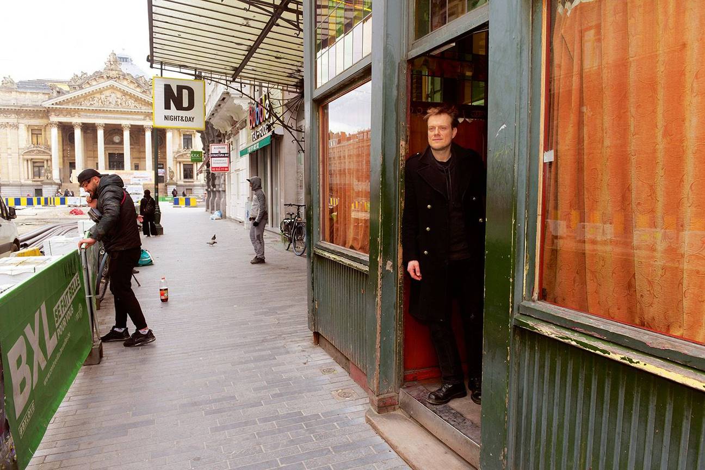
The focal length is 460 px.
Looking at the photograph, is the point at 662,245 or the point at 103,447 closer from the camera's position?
the point at 662,245

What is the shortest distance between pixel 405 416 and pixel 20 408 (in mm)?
2565

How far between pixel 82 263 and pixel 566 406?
4.78 metres

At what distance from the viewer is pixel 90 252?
19.0ft

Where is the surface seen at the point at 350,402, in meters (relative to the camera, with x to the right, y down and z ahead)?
(-0.02, 1.44, 3.96)

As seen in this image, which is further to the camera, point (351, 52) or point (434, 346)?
point (351, 52)

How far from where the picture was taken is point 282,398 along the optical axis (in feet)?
13.3

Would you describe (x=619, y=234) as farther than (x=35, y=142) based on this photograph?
No

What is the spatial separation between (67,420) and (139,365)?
45.6 inches

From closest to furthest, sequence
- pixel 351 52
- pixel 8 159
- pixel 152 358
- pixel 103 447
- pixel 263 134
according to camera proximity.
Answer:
pixel 103 447 → pixel 351 52 → pixel 152 358 → pixel 263 134 → pixel 8 159

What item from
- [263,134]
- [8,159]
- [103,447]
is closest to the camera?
[103,447]

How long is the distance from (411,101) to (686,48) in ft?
6.89

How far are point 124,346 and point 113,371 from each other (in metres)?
0.74

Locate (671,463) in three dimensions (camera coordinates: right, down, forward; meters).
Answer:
(1.12, 0.81, 1.63)

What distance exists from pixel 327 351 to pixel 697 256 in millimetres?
3974

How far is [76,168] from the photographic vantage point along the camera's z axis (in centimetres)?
7944

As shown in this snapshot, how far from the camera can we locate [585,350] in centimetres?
193

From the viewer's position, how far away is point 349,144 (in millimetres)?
4449

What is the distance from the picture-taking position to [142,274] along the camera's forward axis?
1002cm

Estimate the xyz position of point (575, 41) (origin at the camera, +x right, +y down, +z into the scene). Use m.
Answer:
(1.00, -0.87, 2.07)

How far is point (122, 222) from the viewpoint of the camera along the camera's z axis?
525 centimetres

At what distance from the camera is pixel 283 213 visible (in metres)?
16.9

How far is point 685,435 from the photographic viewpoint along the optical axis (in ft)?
5.19
